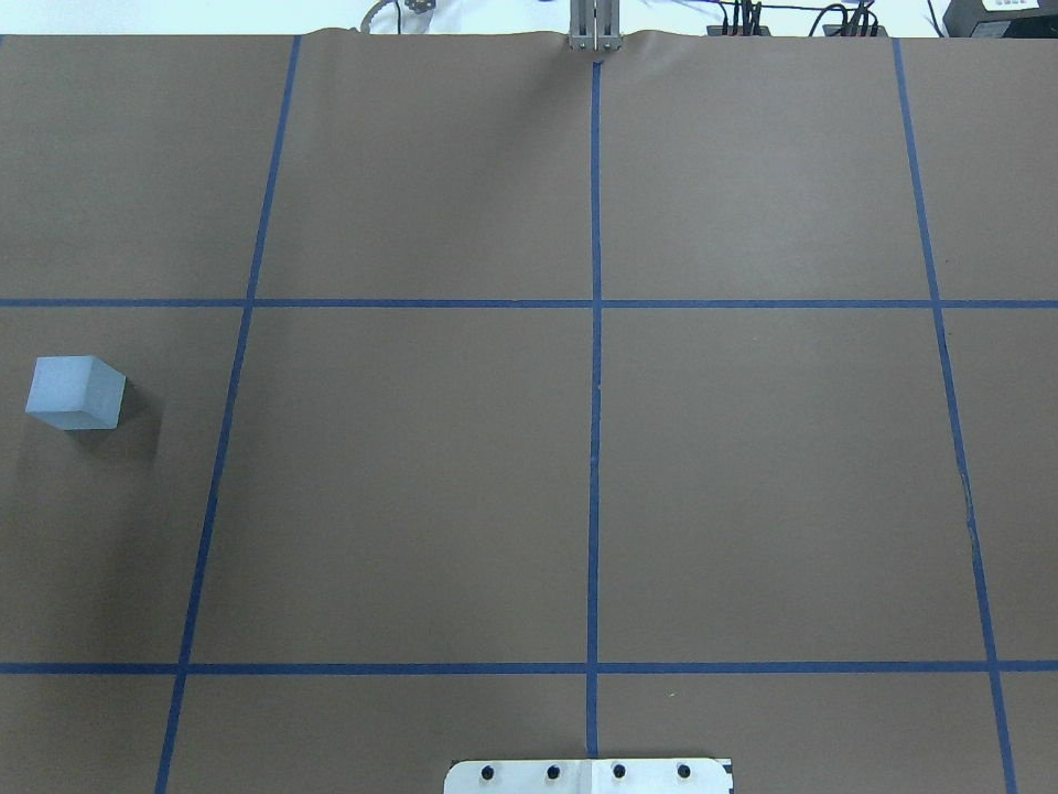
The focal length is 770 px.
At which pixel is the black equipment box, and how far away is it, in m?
(963, 19), 1.142 m
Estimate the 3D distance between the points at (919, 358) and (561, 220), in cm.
45.1
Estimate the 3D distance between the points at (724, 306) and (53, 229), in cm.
81.0
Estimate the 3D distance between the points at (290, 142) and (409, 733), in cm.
71.7
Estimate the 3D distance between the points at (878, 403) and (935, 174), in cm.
32.7
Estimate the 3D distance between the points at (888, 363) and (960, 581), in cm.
24.9
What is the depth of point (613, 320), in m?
0.89
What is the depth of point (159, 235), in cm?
92.8
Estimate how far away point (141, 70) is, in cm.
101.7
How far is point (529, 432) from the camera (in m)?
0.84
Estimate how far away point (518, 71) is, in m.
1.02
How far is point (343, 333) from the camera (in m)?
0.89
